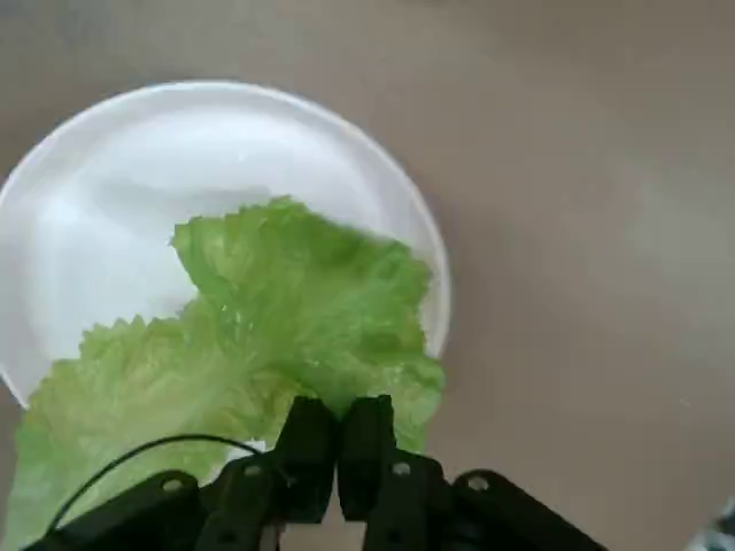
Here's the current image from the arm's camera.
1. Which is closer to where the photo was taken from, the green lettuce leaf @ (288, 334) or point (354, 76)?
The green lettuce leaf @ (288, 334) is in front.
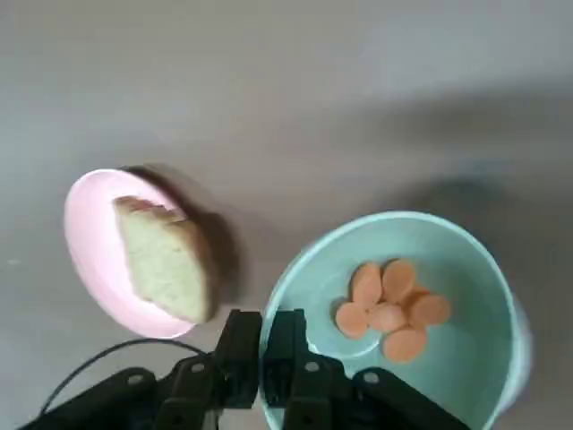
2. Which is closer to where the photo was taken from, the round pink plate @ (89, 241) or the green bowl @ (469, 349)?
The green bowl is in front.
